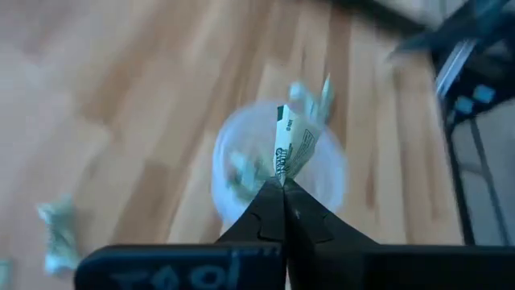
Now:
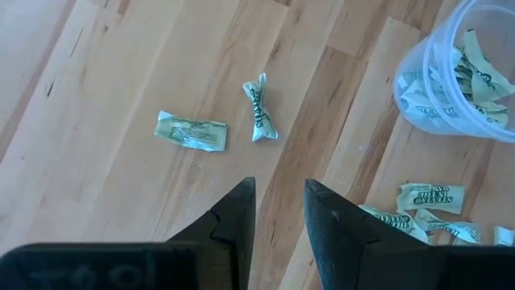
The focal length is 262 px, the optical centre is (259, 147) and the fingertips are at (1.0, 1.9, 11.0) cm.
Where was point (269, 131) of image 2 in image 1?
[67, 259]
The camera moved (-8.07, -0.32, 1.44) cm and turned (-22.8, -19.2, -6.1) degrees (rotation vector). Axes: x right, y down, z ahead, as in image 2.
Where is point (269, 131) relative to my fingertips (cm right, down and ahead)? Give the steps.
Match in image 1: (67, 259)
Lens distortion: small
With the camera's turn undone = (67, 259) rotated by (22.8, 19.2, 6.1) degrees = (183, 128)
Parallax in x = 183 - 269 = -86 px
Pixels from centre = 183 - 259 = -76 px
Depth = (focal length * move right - pixels from centre * move ahead) / parallax = (262 * (-8.07) - (-76) * 1.44) / (-86) = (-2114.34 - (-109.44)) / (-86) = -2004.9 / (-86) = 23.3 cm
Right of the camera = (x - centre x) * depth / focal length = (269 - 259) * 23.3 / 262 = 0.9 cm
Down from the camera = (y - centre y) * depth / focal length = (131 - 147) * 23.3 / 262 = -1.4 cm
Offset = (right, down, depth) - fingertips = (0.9, -1.4, 23.3) - (1.0, 1.9, 11.0) = (-0.1, -3.3, 12.3) cm
Is that point where the fingertips would close? no
